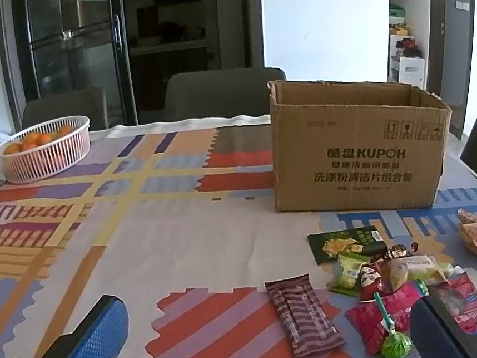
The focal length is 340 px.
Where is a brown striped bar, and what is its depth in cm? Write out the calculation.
Position in the image: (305, 317)
Edges: (280, 324), (322, 306)
Span in the image = √((322 - 280)² + (324 - 306)²) = 46 px
Real span ≈ 4.2 cm
Distance from the camera = focal length · real span / span in the image = 340 · 4.2 / 46 = 31.0 cm
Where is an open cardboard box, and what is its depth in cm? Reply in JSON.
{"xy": [358, 151], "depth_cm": 41.3}
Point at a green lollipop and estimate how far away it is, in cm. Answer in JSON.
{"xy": [394, 343], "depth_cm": 24.9}
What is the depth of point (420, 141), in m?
0.401
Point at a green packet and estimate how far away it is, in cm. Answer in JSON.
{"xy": [347, 242], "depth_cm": 38.8}
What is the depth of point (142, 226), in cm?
45.4
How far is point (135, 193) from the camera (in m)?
0.536
